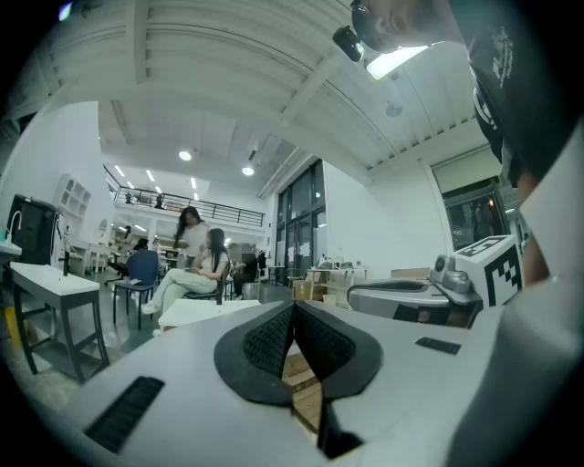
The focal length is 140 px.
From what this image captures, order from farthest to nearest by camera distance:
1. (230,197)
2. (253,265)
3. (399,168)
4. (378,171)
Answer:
(230,197) → (253,265) → (378,171) → (399,168)

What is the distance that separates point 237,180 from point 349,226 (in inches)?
229.00

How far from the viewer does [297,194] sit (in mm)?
5319

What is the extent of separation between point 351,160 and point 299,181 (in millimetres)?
3449

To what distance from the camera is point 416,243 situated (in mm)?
1608

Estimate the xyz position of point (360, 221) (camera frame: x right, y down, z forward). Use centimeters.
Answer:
(137.7, -21.6, 253.5)

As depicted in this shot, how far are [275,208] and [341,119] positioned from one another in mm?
5098

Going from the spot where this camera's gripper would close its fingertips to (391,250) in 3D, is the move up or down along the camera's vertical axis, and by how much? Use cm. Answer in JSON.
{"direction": "down", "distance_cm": 24.3}

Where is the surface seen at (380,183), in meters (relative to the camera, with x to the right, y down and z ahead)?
(1.654, -0.890, 2.192)

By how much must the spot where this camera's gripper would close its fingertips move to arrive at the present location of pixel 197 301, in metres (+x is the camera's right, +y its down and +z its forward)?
(-0.659, 0.433, 0.685)

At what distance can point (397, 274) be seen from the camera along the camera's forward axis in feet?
5.775

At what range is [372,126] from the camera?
142.2 centimetres

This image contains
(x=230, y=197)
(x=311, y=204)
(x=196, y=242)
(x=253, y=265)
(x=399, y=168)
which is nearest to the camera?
(x=196, y=242)

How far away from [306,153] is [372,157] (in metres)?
2.899

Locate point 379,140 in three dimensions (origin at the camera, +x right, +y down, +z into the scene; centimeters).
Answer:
(135.3, -141.6, 166.5)

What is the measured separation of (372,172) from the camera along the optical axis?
229.2 centimetres

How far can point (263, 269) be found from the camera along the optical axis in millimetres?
5767

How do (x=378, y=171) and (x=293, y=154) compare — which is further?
(x=293, y=154)

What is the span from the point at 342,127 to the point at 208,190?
6.329m

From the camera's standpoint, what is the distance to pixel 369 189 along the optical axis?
7.923 ft

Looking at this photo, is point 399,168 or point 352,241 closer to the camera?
point 399,168

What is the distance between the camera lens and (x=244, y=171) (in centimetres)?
545.8

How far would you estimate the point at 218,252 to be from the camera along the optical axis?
59.38 inches

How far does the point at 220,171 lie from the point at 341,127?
6066 mm

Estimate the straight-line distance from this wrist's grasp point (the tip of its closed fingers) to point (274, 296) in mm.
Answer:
3493

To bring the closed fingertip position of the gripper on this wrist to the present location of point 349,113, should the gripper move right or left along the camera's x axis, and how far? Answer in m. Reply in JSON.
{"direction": "right", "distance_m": 0.735}

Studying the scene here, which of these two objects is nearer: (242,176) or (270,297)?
(270,297)
